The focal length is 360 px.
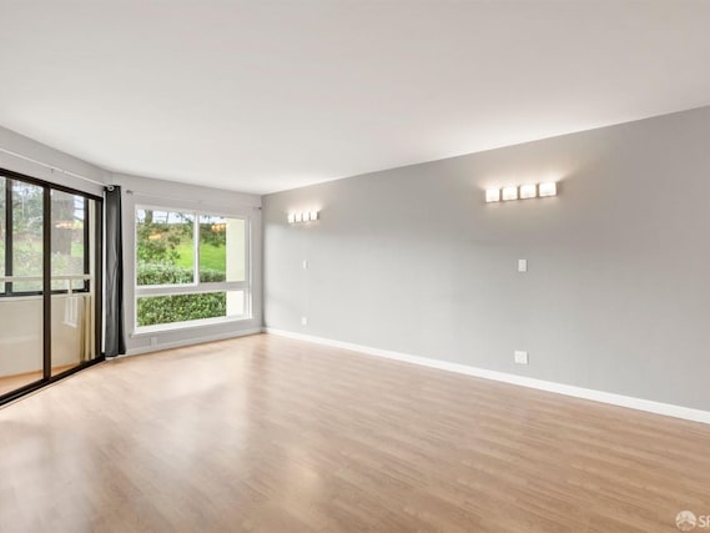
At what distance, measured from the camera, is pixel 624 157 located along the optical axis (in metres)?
3.35

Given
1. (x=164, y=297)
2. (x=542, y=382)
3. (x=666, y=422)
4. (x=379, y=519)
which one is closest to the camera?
(x=379, y=519)

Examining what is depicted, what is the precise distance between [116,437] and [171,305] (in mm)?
3409

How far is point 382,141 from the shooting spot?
397 centimetres

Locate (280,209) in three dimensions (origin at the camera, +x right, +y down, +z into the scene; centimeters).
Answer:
(-137, -106, 673)

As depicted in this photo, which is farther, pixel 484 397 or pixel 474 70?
pixel 484 397

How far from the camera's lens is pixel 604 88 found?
8.88 ft

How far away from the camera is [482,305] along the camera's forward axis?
13.9 feet

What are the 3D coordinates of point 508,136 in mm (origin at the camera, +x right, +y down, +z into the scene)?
(1614, -1362, 3795)

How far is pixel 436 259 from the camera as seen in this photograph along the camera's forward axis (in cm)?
466

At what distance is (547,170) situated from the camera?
3.80 meters

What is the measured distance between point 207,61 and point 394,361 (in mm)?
3973

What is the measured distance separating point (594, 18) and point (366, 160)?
3.01 m

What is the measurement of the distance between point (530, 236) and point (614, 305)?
1.02 metres

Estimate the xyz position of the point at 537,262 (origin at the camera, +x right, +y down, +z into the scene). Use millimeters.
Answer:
(1949, -40, 3858)

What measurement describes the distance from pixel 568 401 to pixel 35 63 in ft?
16.5

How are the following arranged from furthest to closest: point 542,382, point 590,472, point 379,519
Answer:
point 542,382 > point 590,472 > point 379,519

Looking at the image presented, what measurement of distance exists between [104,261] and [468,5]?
17.4ft

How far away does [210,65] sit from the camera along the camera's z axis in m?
2.44

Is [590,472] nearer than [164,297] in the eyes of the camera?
Yes

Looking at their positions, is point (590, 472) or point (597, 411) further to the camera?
point (597, 411)

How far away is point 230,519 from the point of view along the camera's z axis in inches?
75.2

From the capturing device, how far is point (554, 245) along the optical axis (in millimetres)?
3750
